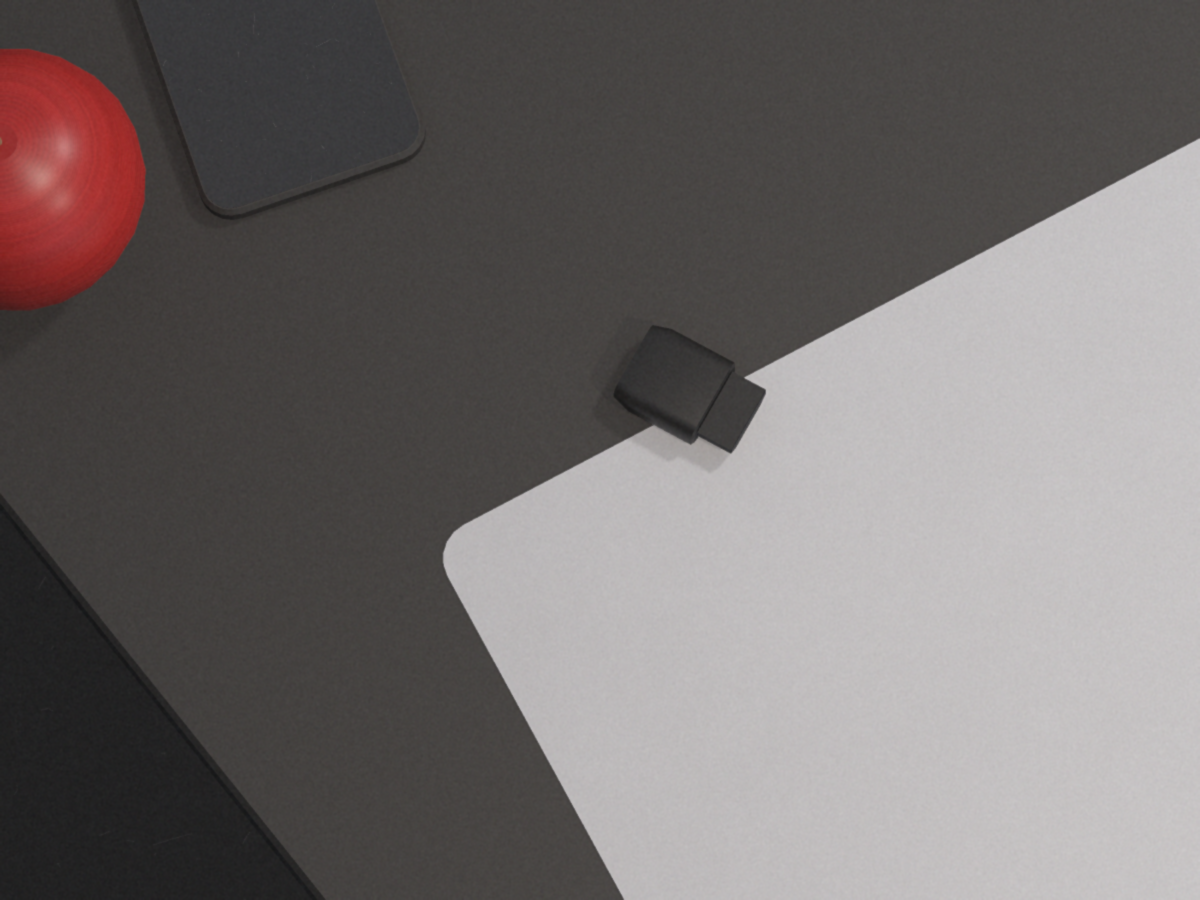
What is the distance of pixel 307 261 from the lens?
166.7 centimetres

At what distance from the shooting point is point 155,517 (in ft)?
5.399

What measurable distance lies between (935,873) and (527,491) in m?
0.180

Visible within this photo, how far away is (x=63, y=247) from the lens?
63.22 inches

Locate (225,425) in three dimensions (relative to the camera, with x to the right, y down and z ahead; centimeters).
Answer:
(-12.1, -0.8, 165.3)

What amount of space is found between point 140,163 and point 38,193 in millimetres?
45

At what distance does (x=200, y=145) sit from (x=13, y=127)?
0.088m

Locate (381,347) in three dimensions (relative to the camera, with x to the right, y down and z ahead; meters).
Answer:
(-0.071, -0.033, 1.659)

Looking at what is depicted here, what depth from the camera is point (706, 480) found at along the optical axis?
164.6 centimetres

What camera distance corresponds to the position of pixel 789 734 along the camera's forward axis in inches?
63.94

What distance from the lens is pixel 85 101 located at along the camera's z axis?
5.290 feet

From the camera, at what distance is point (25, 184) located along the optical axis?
1596 millimetres

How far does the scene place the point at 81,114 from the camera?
160.8 centimetres

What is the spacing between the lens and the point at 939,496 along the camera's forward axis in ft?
5.391

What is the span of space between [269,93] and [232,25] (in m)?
0.027

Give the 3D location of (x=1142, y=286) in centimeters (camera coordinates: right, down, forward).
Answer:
(17.6, -5.3, 166.0)

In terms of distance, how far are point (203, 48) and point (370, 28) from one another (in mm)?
55

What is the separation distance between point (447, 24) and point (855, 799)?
0.292 metres
